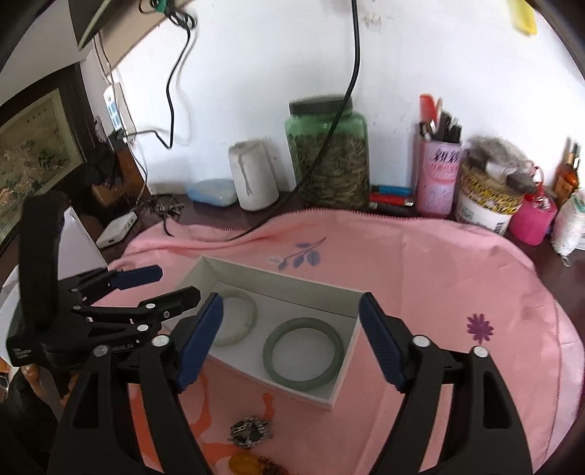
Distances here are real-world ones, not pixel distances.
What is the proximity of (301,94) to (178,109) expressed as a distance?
27.4 centimetres

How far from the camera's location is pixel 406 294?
20.5 centimetres

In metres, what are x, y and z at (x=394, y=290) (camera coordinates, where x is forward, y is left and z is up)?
(0.212, -0.108, -0.053)

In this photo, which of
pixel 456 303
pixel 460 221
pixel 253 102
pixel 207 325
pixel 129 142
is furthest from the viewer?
pixel 129 142

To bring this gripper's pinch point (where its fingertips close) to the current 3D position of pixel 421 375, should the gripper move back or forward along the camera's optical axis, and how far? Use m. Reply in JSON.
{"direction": "back", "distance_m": 0.079}

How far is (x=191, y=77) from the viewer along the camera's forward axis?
317 mm

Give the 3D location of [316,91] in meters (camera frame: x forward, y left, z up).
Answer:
(0.282, -0.039, 0.221)

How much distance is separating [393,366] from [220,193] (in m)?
0.431

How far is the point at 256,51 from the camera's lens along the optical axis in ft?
0.850

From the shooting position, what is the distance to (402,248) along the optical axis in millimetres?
250

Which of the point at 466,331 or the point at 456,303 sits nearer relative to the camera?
the point at 466,331

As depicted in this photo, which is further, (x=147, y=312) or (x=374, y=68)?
(x=374, y=68)

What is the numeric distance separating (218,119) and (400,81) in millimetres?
323

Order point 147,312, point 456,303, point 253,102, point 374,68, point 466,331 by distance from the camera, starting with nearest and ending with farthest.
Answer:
point 147,312 < point 466,331 < point 456,303 < point 374,68 < point 253,102

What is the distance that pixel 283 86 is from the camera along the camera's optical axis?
29.3 centimetres

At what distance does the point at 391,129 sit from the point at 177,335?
0.347 metres

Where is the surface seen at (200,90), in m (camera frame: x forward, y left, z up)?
(0.335, 0.171, 0.284)

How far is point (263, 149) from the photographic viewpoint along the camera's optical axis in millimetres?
353

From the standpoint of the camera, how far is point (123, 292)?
0.286 m

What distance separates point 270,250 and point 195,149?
316mm

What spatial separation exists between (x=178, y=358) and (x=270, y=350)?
0.140 metres

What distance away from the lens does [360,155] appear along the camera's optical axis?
10.09 inches

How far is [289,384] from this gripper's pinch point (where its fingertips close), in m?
0.092

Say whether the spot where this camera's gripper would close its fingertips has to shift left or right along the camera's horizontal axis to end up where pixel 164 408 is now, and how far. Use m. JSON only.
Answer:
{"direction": "left", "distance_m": 0.034}

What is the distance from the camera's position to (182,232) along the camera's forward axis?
371mm

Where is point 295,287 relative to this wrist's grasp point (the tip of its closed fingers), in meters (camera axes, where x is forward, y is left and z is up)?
(0.075, -0.004, -0.008)

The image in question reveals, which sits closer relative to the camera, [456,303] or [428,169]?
[456,303]
